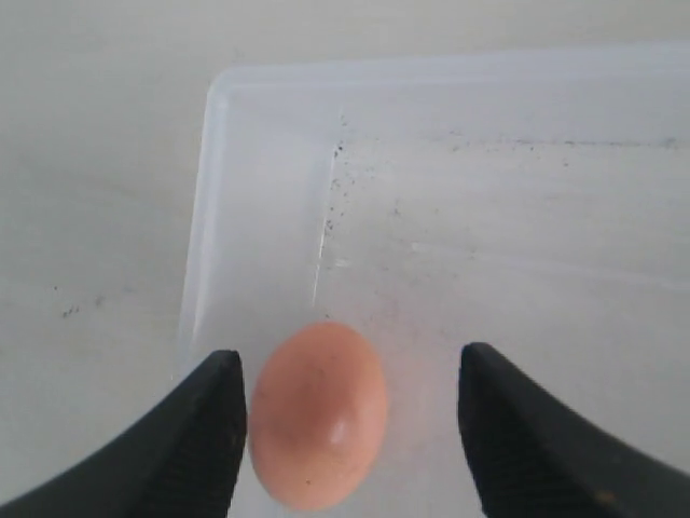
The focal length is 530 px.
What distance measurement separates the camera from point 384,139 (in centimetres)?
18.4

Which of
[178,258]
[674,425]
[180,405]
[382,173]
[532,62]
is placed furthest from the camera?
[178,258]

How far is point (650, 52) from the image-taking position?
5.77 inches

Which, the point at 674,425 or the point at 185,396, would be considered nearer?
the point at 185,396

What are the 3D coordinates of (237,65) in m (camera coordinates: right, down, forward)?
(-0.043, -0.071, 0.219)

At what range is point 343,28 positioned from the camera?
19.5 centimetres

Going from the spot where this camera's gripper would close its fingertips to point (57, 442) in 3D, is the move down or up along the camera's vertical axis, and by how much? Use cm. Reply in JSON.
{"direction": "down", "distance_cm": 6.8}

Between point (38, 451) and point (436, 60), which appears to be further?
point (38, 451)

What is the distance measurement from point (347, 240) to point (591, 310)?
0.081m

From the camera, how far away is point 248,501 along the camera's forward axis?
0.208 metres

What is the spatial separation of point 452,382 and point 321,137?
0.317 ft

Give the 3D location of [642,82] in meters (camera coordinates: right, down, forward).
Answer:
(0.082, -0.043, 0.147)

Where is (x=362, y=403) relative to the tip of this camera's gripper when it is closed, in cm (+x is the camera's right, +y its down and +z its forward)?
(0.4, 1.3, 3.0)

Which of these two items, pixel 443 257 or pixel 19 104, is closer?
pixel 443 257

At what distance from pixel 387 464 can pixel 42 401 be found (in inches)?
7.65

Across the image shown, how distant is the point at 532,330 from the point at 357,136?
87 millimetres

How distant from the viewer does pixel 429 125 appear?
0.176 metres

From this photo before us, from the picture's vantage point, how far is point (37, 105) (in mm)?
287

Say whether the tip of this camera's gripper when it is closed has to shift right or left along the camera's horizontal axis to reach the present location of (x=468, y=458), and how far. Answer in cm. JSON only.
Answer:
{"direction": "right", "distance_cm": 2.5}

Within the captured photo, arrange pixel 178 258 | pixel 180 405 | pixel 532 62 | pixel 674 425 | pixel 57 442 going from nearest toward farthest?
1. pixel 180 405
2. pixel 674 425
3. pixel 532 62
4. pixel 178 258
5. pixel 57 442

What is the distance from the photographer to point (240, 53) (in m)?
0.218

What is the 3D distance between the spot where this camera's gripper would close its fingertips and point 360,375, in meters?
0.035

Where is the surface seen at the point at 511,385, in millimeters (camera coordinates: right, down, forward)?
(30, 26, 95)

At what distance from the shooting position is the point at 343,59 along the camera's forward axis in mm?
195

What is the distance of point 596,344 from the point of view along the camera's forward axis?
0.150 meters

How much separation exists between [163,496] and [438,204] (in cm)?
12.4

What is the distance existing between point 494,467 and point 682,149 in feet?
0.329
